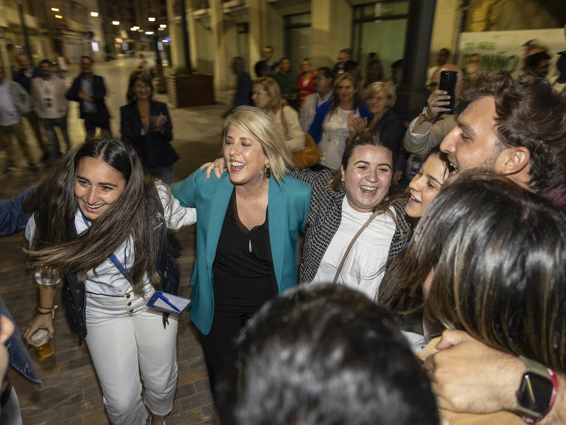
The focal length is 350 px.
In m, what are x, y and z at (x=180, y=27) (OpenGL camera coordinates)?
(-7.88, 14.10, -26.61)

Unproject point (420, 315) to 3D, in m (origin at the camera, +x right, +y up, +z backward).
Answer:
(0.68, -0.51, -1.78)

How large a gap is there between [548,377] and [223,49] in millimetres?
22330

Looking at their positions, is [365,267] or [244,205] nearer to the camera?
[365,267]

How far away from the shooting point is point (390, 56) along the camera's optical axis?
10982 mm

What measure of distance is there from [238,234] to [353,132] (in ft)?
8.87

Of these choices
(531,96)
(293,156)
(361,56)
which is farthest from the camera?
(361,56)

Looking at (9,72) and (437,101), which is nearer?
(437,101)

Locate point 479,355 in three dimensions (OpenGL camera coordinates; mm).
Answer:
(500, -364, -914)

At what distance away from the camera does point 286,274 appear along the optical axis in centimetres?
243

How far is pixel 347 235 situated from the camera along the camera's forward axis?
2184mm

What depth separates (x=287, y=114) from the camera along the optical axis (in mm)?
4610

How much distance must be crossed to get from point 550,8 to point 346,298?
9575 millimetres

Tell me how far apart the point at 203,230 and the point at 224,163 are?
51 centimetres

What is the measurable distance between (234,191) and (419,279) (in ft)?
5.45

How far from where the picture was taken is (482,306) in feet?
2.97

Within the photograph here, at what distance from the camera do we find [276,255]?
2.37 meters

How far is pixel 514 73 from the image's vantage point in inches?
250

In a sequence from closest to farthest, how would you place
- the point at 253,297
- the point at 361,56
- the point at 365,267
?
the point at 365,267, the point at 253,297, the point at 361,56

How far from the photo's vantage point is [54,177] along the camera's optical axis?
210 cm

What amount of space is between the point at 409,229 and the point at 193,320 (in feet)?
5.31

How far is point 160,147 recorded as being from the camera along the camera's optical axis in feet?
16.3
